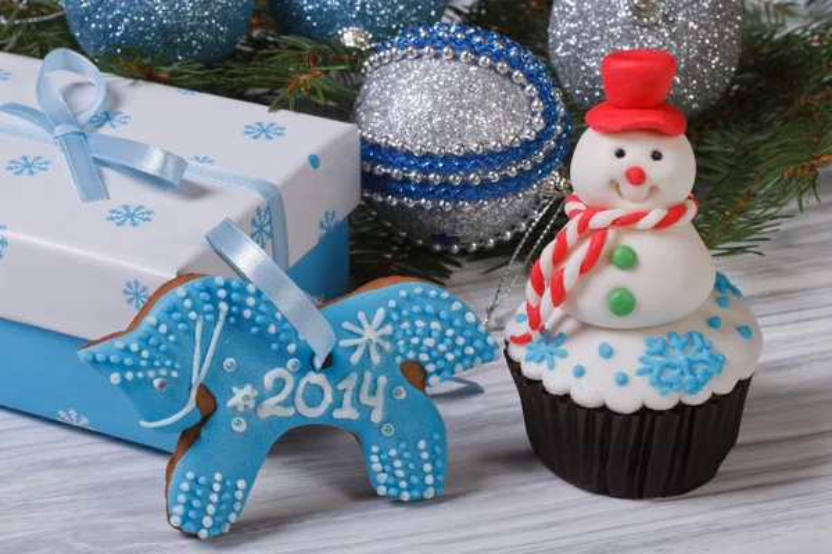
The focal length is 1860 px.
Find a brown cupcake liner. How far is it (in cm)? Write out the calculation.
Pixel: (631, 441)
Edge pixels: (526, 430), (731, 446)
Span in pixels = √((731 − 526)² + (446 − 430)²) = 206 px
Physical span ≈ 5.7 cm
Depth = focal length × physical span ÷ span in pixels = 1860 × 5.7 ÷ 206 = 51.5 cm
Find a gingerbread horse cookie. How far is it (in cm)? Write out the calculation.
Pixel: (279, 384)
Edge pixels: (88, 363), (495, 355)
Span in pixels = √((495 − 88)² + (363 − 355)²) = 407 px
Physical span ≈ 11.2 cm
Depth = focal length × physical span ÷ span in pixels = 1860 × 11.2 ÷ 407 = 51.2 cm
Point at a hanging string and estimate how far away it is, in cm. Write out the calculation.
Pixel: (545, 208)
Edge pixels: (486, 326), (562, 169)
Span in pixels = √((562 − 486)² + (326 − 169)²) = 174 px
Physical span ≈ 5.8 cm
Depth = focal length × physical span ÷ span in pixels = 1860 × 5.8 ÷ 174 = 62.0 cm
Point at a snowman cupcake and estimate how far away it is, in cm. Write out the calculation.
Pixel: (634, 308)
Edge pixels: (634, 54), (634, 495)
Span in pixels = 495 − 54 = 441 px
Physical span ≈ 11.9 cm
Depth = focal length × physical span ÷ span in pixels = 1860 × 11.9 ÷ 441 = 50.2 cm
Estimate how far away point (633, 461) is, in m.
0.52
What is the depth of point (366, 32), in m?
0.66
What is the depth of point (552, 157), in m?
0.61
